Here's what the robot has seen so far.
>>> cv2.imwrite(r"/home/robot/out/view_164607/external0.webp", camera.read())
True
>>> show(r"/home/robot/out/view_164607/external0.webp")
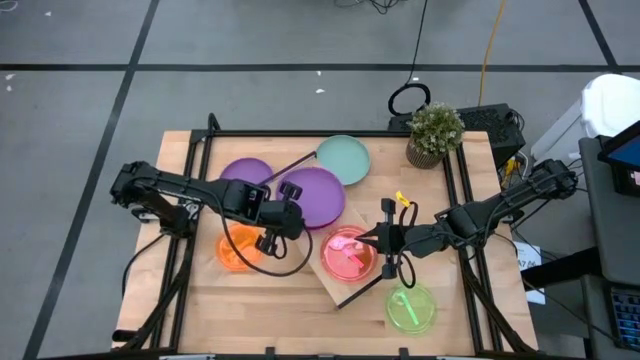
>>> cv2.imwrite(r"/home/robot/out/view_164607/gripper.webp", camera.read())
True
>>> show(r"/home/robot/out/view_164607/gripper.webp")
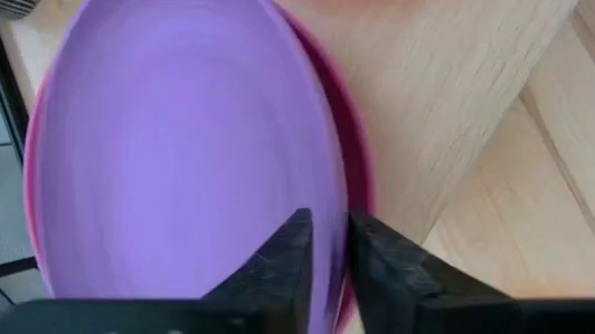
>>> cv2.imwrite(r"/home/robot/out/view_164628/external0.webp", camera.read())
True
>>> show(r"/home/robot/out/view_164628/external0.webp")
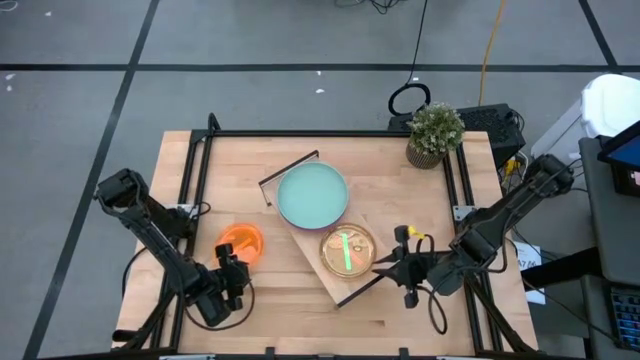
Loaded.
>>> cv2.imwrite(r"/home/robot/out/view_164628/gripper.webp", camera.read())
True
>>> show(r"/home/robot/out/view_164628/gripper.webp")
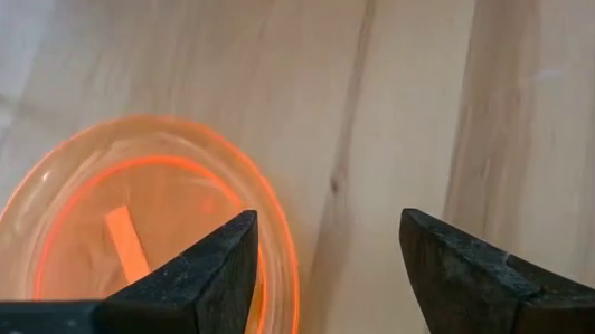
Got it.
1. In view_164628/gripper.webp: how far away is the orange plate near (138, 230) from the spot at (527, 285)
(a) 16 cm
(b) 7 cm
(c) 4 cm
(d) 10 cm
(a)
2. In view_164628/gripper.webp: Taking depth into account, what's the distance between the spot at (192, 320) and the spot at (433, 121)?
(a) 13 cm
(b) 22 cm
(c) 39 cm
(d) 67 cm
(a)
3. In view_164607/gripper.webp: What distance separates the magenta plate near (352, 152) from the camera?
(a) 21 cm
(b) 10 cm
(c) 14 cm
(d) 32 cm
(c)
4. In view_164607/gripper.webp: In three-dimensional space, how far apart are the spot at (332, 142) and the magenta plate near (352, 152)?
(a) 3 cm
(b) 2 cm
(a)
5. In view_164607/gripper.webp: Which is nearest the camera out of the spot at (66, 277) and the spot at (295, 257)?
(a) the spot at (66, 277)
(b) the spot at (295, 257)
(b)
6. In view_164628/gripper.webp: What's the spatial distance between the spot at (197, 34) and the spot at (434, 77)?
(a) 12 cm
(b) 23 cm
(a)
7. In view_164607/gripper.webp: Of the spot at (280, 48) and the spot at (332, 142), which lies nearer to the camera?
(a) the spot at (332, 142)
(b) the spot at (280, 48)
(a)
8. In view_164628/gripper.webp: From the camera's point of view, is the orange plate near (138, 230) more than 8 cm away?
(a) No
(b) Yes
(b)
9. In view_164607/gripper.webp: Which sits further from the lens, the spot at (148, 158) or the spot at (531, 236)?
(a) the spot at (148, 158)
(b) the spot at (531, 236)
(b)
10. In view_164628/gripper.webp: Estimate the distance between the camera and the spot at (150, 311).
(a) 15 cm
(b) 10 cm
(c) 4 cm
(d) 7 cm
(c)
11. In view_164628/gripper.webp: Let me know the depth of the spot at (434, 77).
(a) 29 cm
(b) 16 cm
(b)
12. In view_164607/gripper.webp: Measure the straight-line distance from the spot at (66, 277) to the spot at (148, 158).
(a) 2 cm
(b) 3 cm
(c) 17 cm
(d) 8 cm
(d)
